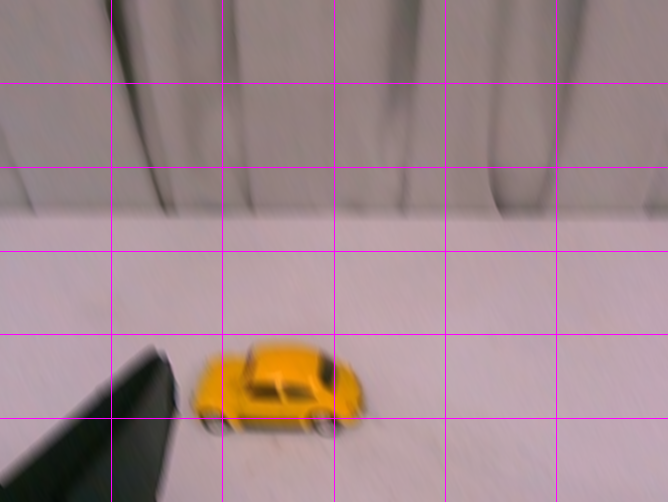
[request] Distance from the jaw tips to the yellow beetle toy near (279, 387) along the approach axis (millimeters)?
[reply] About 192 millimeters
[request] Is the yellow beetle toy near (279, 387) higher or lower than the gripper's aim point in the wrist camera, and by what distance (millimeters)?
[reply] Down 200 millimeters
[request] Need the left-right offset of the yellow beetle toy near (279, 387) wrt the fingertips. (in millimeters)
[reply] Left 53 millimeters
